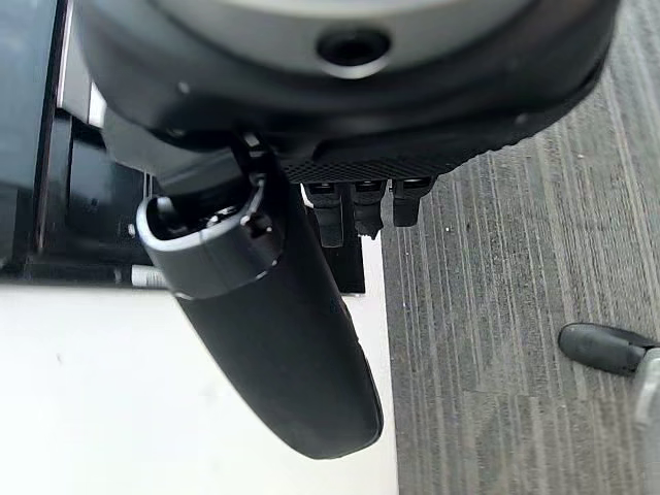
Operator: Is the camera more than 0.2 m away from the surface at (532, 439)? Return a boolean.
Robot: true
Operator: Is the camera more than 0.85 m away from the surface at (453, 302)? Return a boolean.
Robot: false
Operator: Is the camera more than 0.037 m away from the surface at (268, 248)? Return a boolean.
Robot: true
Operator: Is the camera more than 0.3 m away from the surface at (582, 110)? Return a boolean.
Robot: true
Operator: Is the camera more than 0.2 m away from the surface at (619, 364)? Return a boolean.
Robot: true
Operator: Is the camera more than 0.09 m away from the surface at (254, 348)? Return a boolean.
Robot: false
